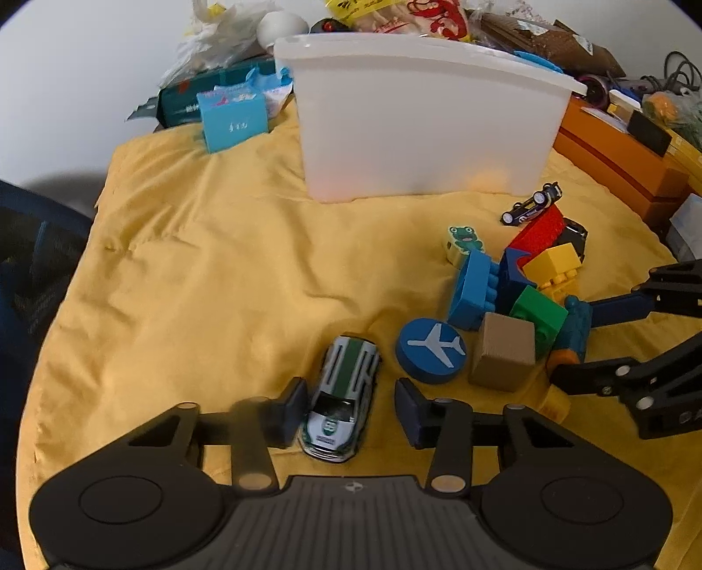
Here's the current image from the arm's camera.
1. which of the white-and-green toy car and the blue box does the camera see from farther away
Options: the blue box | the white-and-green toy car
the blue box
2. How much jaw opening does the white-and-green toy car require?
Options: 0.013 meters | 0.007 meters | 0.026 meters
0.026 meters
3. Camera distance of the yellow cloth?
Options: 0.631 meters | 0.366 meters | 0.213 meters | 1.086 meters
0.213 meters
